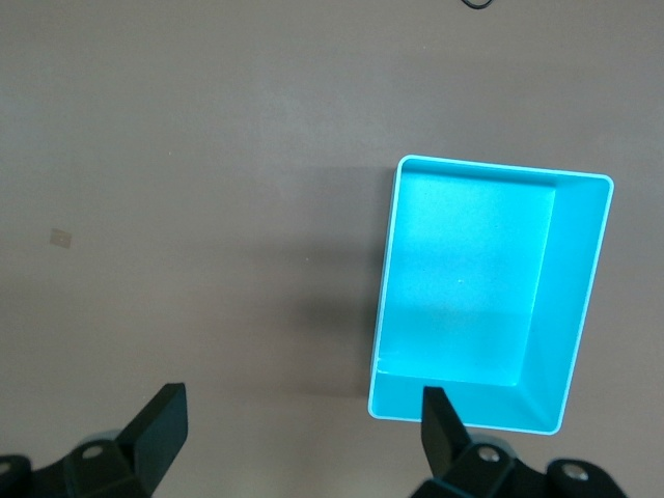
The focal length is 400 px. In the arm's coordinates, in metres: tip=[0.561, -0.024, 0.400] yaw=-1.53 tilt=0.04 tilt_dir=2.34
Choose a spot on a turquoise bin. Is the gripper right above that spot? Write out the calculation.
Turquoise bin: at (467, 280)
Where the gripper would land: (332, 252)
Offset right in the picture ≈ 0.187 m
Offset up in the picture ≈ -0.042 m
Picture right, in the arm's axes = (cos(yaw), sin(yaw)) = (cos(-1.53), sin(-1.53)) = (0.041, -0.999)
Picture up, in the arm's axes = (-sin(yaw), cos(yaw)) = (0.999, 0.041)
Move = offset right · picture right + offset up · picture up = 0.187 · (0.041, -0.999) + (-0.042) · (0.999, 0.041) = (-0.034, -0.189) m
Target = tip + move = (0.561, -0.024) + (-0.034, -0.189) = (0.527, -0.213) m
Distance to move = √((-0.034)² + (-0.189)²) = 0.192 m
Lined up (within 0.02 m)? 0.192 ≥ 0.02, so no
